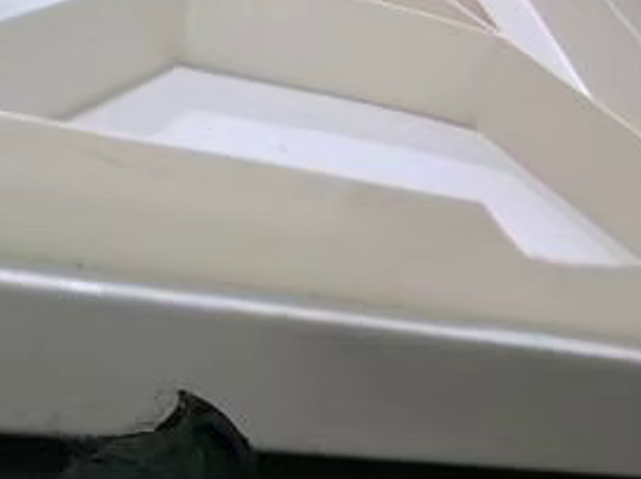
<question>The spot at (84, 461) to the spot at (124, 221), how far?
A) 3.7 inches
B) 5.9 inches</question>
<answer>A</answer>
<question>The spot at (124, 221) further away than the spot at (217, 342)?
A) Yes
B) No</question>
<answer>A</answer>
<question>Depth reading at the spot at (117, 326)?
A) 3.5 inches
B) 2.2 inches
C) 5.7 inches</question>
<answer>C</answer>
